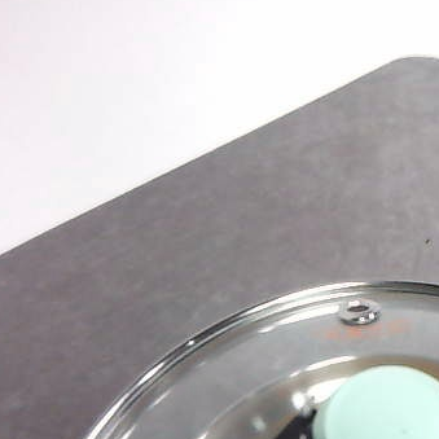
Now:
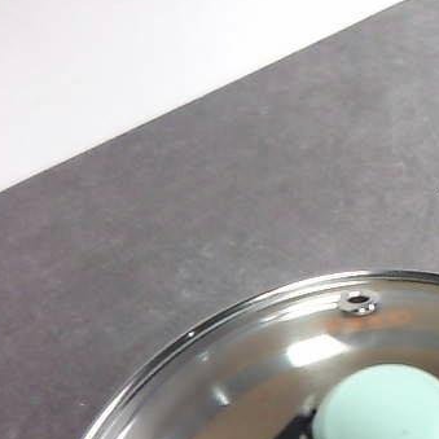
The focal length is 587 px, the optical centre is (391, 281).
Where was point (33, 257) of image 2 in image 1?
[62, 301]
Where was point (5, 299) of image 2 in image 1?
[39, 340]
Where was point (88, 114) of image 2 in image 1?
[110, 170]
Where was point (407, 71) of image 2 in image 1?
[397, 129]
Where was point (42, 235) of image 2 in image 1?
[69, 281]
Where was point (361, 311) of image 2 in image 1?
moved
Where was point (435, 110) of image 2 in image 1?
[422, 167]
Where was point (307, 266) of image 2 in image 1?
hidden
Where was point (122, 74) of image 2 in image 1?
[141, 134]
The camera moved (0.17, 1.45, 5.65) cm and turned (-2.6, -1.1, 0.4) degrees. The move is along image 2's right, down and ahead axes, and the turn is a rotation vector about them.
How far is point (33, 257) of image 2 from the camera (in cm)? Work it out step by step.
Match in image 1: (62, 301)
Lens distortion: small
With the camera's turn undone = (62, 301) rotated by (2.6, 1.1, -0.4) degrees = (77, 277)
Shift in x = 77 − 33 = 44 px
Pixels from centre = 77 − 391 = -314 px
Depth = (focal length × move right − pixels from centre × move ahead) ÷ shift = (587 × 0.17 − (-314) × 5.65) ÷ 44 = (99.79 − (-1774.1)) ÷ 44 = 1873.89 ÷ 44 = 42.6 cm
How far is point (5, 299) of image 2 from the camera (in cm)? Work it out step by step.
Match in image 1: (39, 340)
Lens distortion: small
With the camera's turn undone = (39, 340) rotated by (2.6, 1.1, -0.4) degrees = (56, 315)
Shift in x = 56 − 5 = 51 px
Pixels from centre = 56 − 391 = -335 px
Depth = (focal length × move right − pixels from centre × move ahead) ÷ shift = (587 × 0.17 − (-335) × 5.65) ÷ 51 = (99.79 − (-1892.75)) ÷ 51 = 1992.54 ÷ 51 = 39.1 cm
